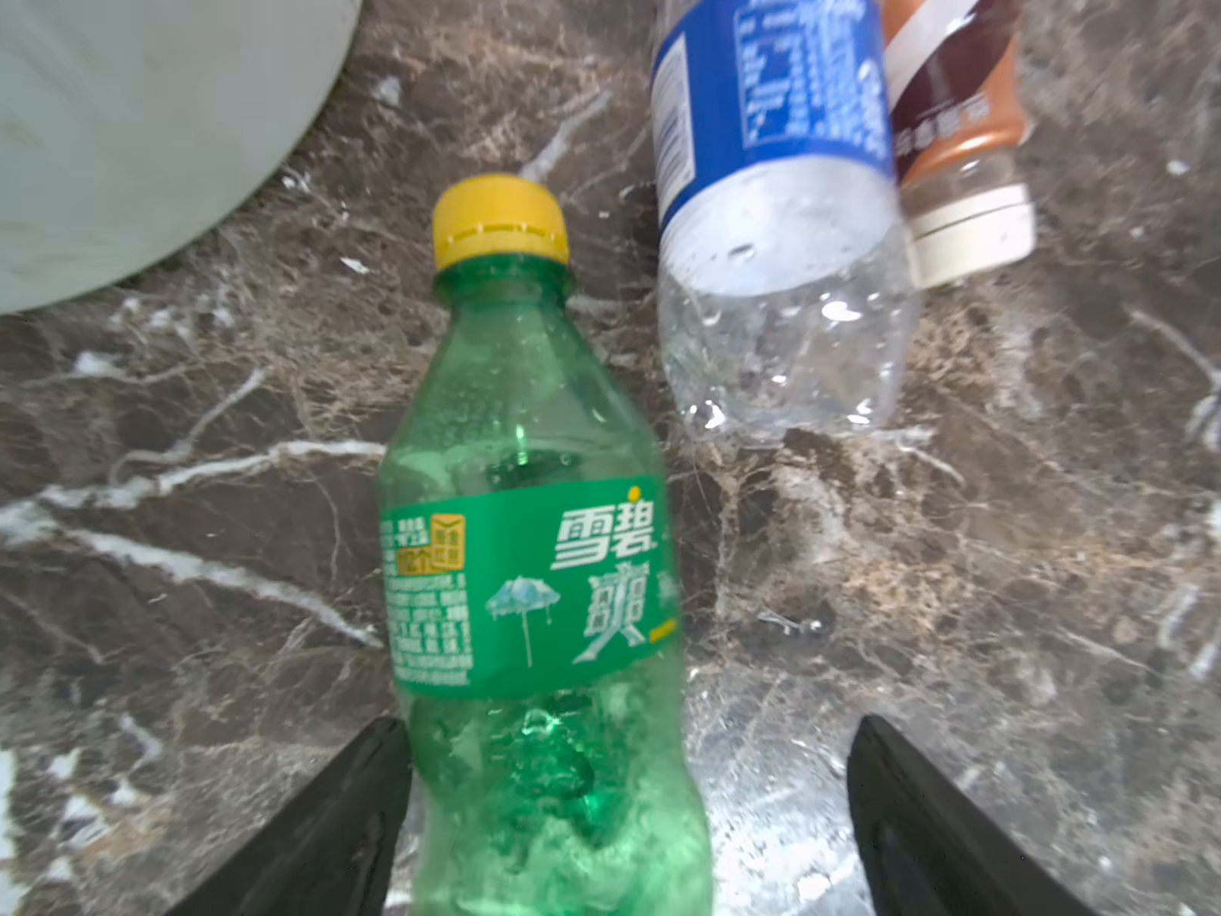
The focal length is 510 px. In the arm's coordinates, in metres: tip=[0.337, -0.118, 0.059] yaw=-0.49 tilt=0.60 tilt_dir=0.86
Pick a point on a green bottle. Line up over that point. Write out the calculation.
Green bottle: at (533, 556)
Going straight down, the gripper lands at: (621, 754)
Gap right in the image: about -0.016 m
Gap up in the image: about 0.034 m
Image right, in the arm's axes = (cos(yaw), sin(yaw)) = (cos(-0.49), sin(-0.49)) = (0.882, -0.471)
Image up, in the arm's axes = (-sin(yaw), cos(yaw)) = (0.471, 0.882)
Move = gap right * image right + gap up * image up = -0.016 * (0.882, -0.471) + 0.034 * (0.471, 0.882) = (0.002, 0.038) m
New position = tip + move = (0.337, -0.118) + (0.002, 0.038) = (0.339, -0.080) m
Length of the move = sqrt(0.002^2 + 0.038^2) = 0.038 m
Lined up before the move (within 0.02 m)? 0.038 >= 0.02, so no
